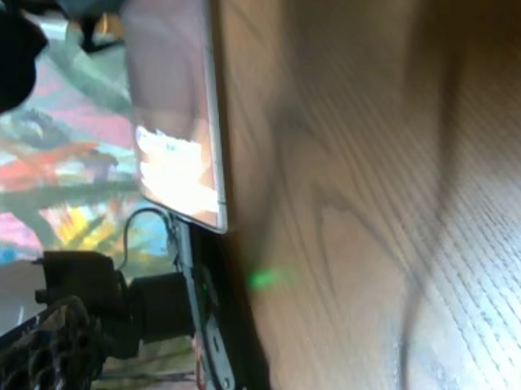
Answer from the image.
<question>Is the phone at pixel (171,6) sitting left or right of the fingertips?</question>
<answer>left</answer>
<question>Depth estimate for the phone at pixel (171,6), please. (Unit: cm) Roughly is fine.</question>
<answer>17</answer>
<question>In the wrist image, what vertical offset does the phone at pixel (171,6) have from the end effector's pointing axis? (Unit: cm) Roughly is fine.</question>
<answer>5 up</answer>
